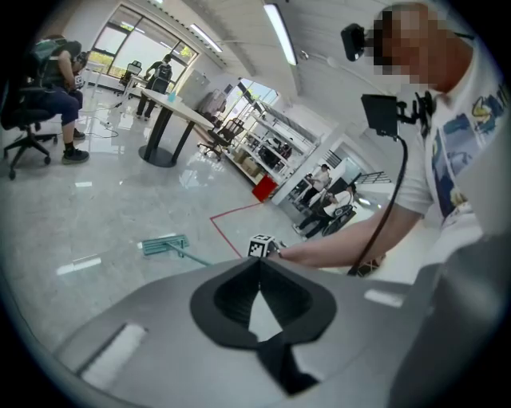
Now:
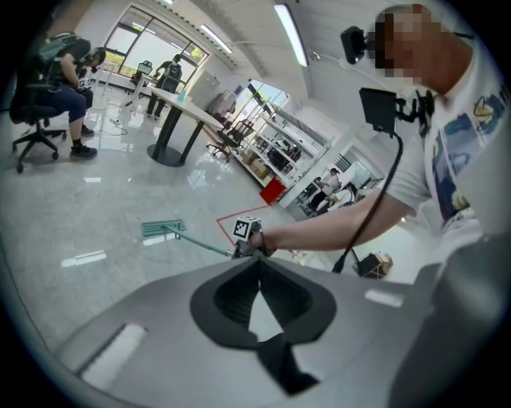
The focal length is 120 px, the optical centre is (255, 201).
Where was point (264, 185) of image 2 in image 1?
[256, 183]
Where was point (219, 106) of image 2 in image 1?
[209, 105]
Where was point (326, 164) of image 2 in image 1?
[316, 160]
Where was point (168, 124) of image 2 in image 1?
[158, 125]
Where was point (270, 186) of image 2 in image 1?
[262, 184]
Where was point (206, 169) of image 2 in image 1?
[197, 169]
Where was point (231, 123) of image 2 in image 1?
[221, 121]
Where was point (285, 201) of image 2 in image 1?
[277, 198]
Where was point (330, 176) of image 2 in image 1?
[321, 172]
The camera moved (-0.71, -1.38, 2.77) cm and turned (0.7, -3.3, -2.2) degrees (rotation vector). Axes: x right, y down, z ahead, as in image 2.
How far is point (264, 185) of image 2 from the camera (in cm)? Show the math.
Same point in image 1: (256, 183)
Lens distortion: small
Without the rotation = (256, 183) rotated by (-0.7, 3.3, 2.2) degrees = (264, 185)
Disparity in x = 264 - 264 = 0 px, too small to triangulate
Estimated depth ≈ 246.9 cm
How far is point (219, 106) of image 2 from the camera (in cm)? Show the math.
Same point in image 1: (209, 105)
Lens distortion: too large to triangulate
Estimated depth ≈ 371.6 cm
